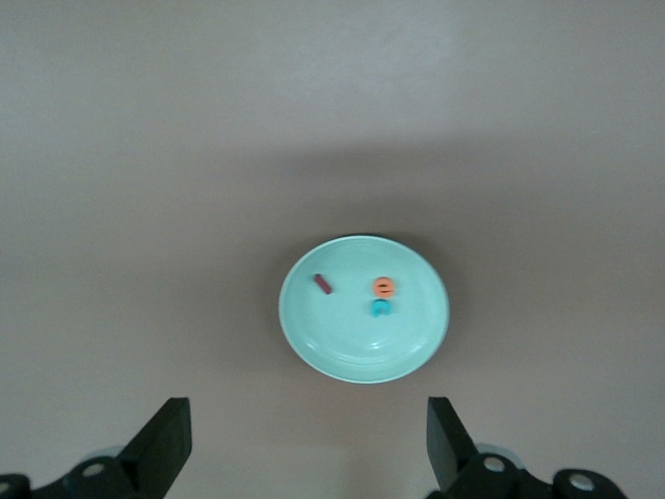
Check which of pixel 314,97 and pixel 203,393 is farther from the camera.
pixel 203,393
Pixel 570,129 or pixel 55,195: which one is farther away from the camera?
pixel 55,195
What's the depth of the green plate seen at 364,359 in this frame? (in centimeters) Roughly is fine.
51
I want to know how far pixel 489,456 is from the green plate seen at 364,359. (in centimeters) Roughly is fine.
41
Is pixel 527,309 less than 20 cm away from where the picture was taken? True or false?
false
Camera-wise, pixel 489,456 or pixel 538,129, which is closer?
pixel 489,456
